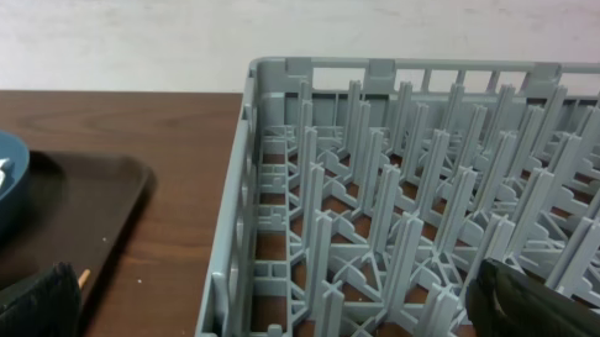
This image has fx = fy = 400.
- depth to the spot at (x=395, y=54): 57 cm.
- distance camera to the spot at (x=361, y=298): 29 cm.
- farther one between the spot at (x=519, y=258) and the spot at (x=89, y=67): The spot at (x=89, y=67).
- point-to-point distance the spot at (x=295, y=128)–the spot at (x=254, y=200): 16 cm.
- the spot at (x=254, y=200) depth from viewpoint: 34 cm.
